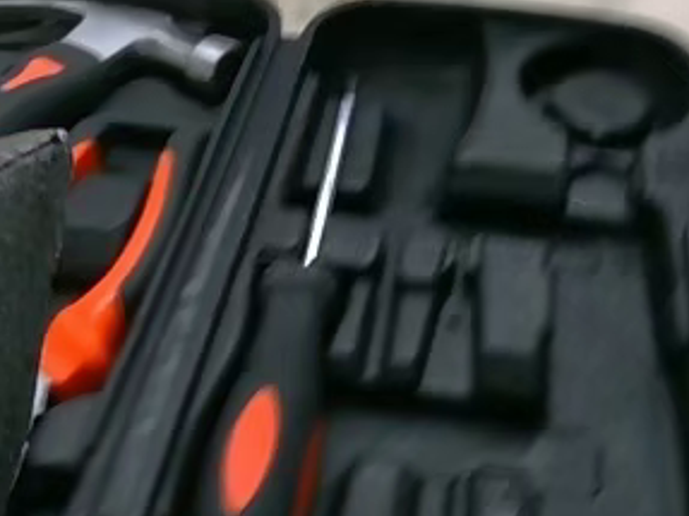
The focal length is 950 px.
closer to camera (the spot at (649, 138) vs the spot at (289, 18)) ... The spot at (649, 138)
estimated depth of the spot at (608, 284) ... 279 mm
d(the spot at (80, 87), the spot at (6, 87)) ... 25 mm
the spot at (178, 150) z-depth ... 302 mm
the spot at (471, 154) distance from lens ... 299 mm
